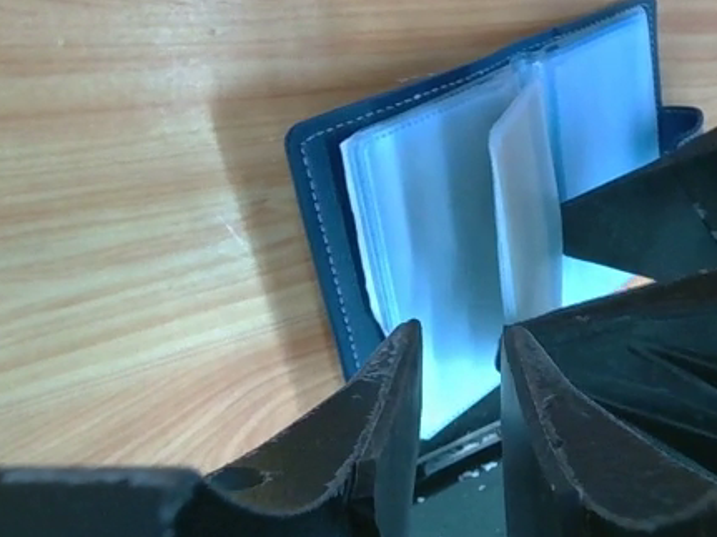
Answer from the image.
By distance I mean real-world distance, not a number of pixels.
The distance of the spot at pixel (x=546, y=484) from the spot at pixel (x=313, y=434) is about 32mm.
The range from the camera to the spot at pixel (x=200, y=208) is 191mm.
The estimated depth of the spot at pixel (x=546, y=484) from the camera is 69mm.
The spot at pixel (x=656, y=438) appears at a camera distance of 169mm.
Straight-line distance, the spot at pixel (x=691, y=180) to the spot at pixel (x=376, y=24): 101mm.
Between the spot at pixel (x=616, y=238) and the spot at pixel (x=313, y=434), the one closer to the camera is the spot at pixel (x=313, y=434).
